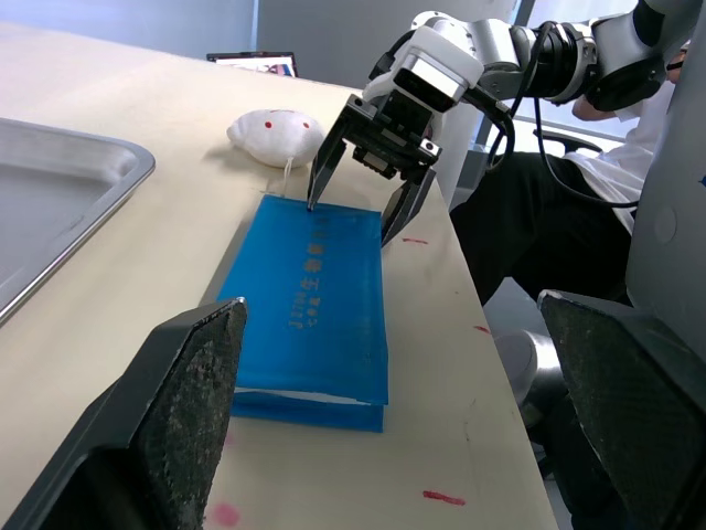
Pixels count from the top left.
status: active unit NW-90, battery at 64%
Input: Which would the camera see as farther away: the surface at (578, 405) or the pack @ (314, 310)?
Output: the pack @ (314, 310)
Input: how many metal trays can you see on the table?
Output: one
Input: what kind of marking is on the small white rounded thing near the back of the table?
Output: red dots
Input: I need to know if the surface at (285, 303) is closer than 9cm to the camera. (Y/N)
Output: N
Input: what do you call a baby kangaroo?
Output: a joey
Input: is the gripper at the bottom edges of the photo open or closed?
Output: open
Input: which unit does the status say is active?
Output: the active unit is NW-90.
